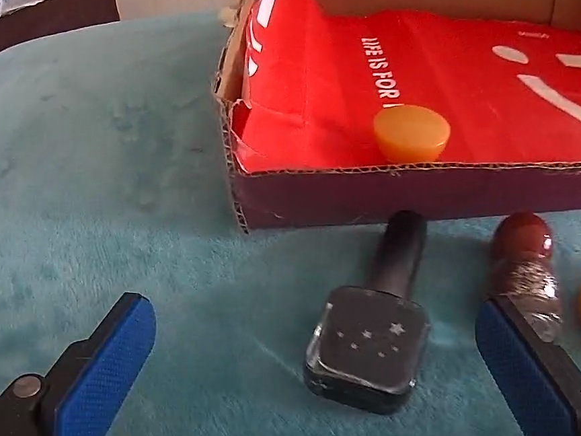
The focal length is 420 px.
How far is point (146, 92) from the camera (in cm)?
27.3
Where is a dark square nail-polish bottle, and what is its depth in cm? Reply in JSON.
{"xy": [371, 346], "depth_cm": 11.5}
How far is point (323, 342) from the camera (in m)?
0.116
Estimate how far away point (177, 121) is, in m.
0.241
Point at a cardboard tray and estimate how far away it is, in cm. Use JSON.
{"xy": [506, 192], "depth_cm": 15.4}
